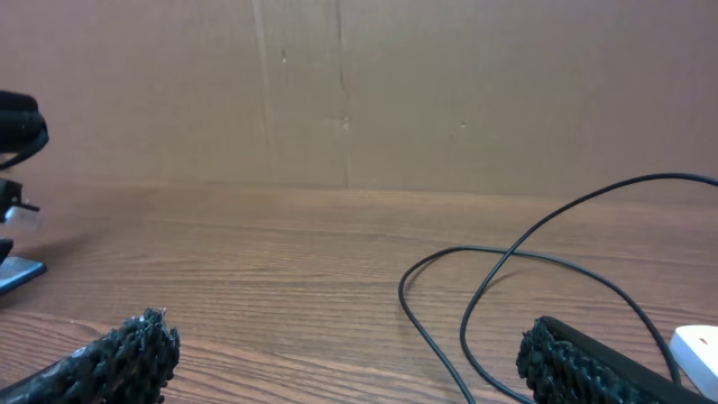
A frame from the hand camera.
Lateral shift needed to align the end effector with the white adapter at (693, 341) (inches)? Right 10.3 in
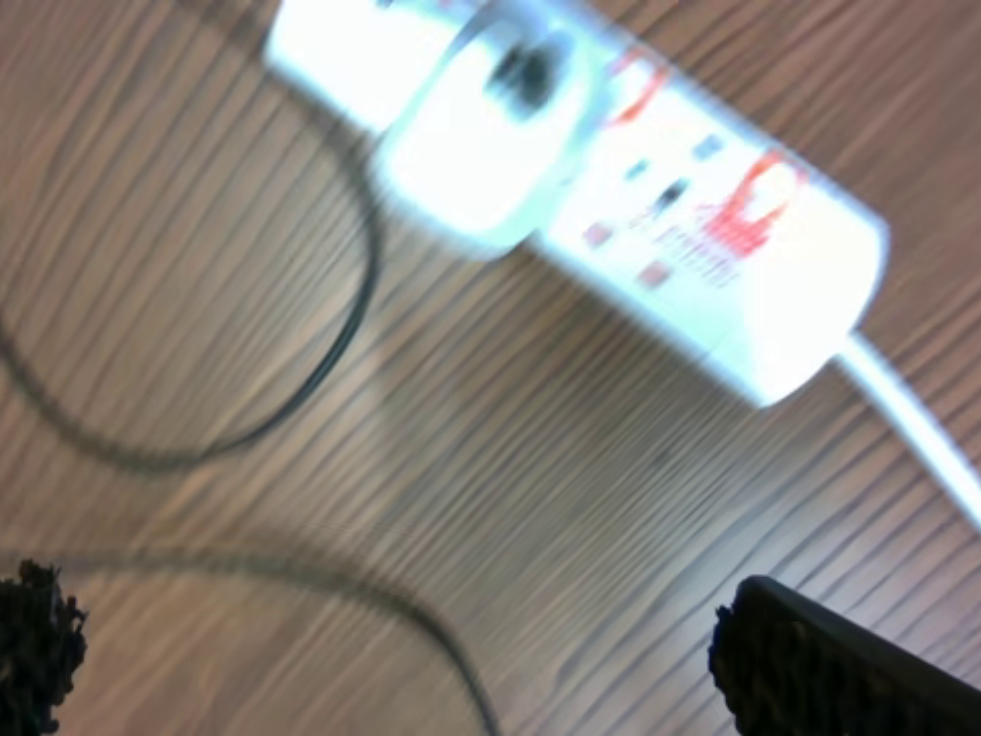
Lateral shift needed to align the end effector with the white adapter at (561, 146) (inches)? Right 1.5 in
